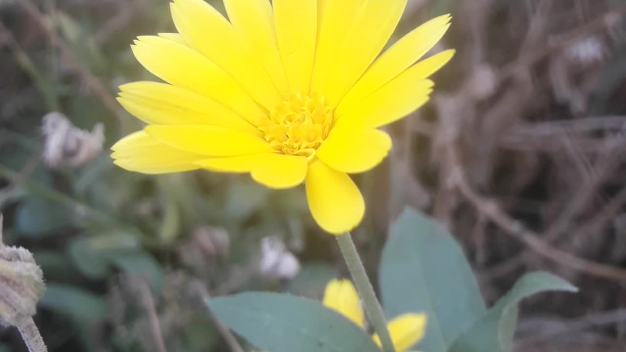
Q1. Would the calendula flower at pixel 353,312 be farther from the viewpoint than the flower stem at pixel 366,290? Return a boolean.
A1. True

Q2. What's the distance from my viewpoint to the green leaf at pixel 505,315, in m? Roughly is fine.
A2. The green leaf at pixel 505,315 sits about 0.16 m away.

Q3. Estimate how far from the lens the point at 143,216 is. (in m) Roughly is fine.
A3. The point at 143,216 sits about 0.26 m away.

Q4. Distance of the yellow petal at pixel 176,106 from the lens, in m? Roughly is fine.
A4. Close to 0.16 m.

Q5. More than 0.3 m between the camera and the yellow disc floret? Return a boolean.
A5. False

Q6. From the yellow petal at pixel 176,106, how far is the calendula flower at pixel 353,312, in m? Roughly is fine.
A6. 0.06 m

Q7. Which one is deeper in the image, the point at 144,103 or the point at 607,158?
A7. The farther one is the point at 607,158.

